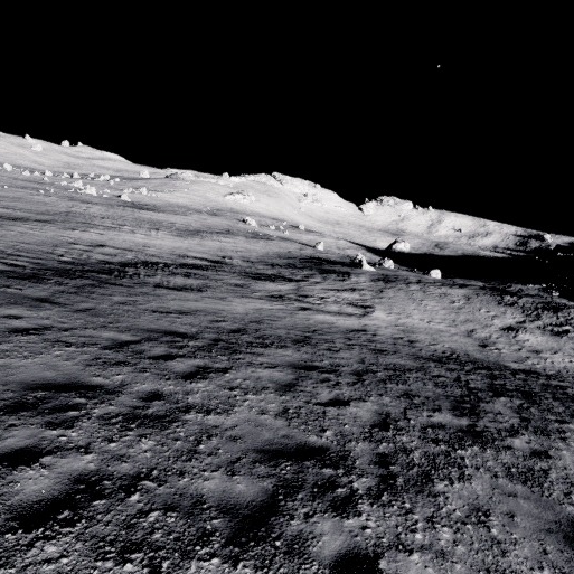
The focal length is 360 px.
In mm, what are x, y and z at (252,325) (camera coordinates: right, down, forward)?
(-1295, 1385, 13053)

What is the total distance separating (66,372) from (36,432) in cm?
203

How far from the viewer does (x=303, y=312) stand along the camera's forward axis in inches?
680

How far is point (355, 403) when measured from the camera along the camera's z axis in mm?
8161

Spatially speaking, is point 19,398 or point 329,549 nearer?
point 329,549

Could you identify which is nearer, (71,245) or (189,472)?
(189,472)

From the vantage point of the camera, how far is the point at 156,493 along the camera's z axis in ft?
13.8

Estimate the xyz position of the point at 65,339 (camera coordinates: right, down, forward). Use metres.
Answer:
(-5.14, 1.22, 8.03)

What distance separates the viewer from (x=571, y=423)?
32.4ft

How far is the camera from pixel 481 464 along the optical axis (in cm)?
674

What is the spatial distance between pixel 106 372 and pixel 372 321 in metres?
14.1

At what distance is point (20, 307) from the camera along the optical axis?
942 centimetres

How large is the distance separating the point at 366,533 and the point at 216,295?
518 inches

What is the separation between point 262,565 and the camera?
143 inches

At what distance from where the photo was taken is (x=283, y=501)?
4.59 metres

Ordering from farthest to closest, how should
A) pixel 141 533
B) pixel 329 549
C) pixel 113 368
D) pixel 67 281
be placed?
pixel 67 281 → pixel 113 368 → pixel 329 549 → pixel 141 533

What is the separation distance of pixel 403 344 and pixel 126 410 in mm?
12057

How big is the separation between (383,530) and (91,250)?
21.3 m

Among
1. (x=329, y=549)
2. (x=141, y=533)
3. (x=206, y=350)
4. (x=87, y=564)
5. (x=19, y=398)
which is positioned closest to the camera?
(x=87, y=564)

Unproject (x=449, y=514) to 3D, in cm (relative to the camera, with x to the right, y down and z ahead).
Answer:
(222, 312, 515)

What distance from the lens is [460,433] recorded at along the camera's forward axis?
25.7 feet

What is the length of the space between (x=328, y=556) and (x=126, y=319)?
861cm

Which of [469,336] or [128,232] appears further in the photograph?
[128,232]
